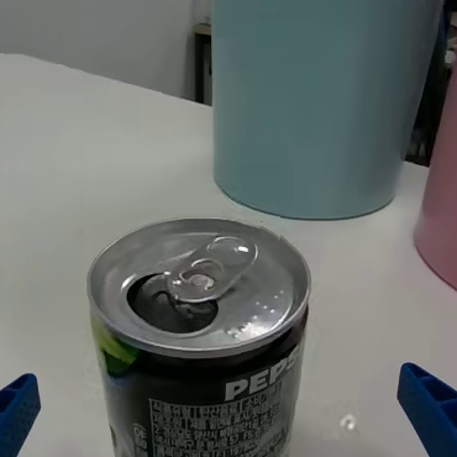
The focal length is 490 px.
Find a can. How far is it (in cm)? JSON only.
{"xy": [203, 403], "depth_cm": 10.2}
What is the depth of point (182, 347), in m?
0.096
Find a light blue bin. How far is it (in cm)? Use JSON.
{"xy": [320, 33], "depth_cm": 27.7}
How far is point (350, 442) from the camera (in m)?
0.193
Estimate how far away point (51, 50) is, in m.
1.414
